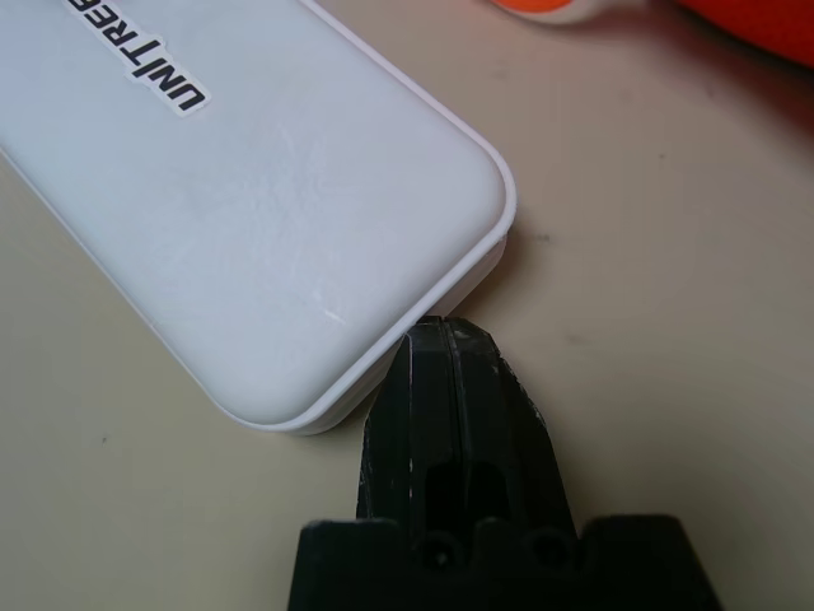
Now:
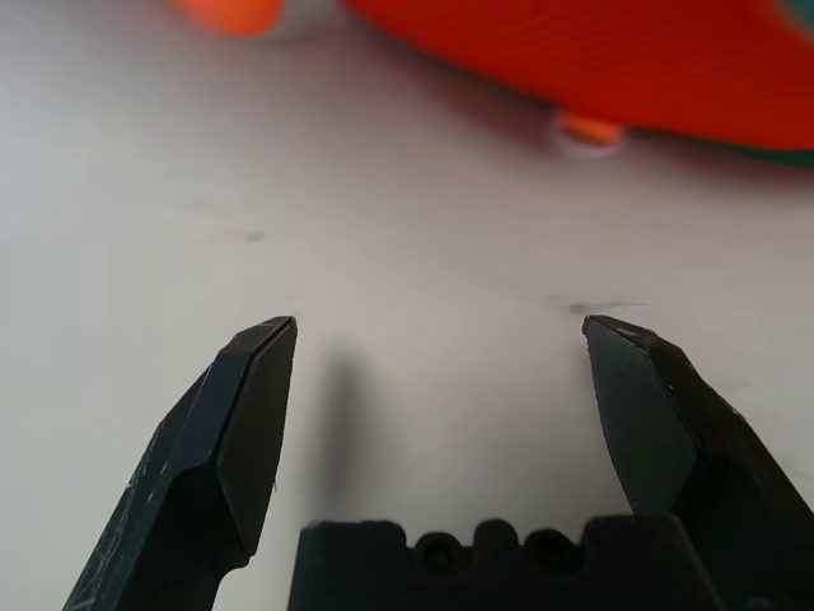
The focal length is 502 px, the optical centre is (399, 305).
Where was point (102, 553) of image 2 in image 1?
on the gripper
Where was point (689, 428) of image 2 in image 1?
on the gripper
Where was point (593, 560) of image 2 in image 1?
on the gripper
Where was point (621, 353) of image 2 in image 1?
on the gripper
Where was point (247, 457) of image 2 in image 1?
on the gripper
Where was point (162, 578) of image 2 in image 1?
on the gripper
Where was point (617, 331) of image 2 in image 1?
on the gripper
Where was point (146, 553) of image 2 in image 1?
on the gripper
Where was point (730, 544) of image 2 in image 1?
on the gripper
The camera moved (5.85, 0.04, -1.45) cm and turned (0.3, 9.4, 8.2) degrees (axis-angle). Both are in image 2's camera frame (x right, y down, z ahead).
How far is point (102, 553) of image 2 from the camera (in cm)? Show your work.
Match in image 1: it moves with the camera, so can't triangulate
Depth by eye ≈ 6.3 cm
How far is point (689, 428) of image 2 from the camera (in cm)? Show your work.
Match in image 1: it moves with the camera, so can't triangulate
Depth by eye ≈ 8.0 cm
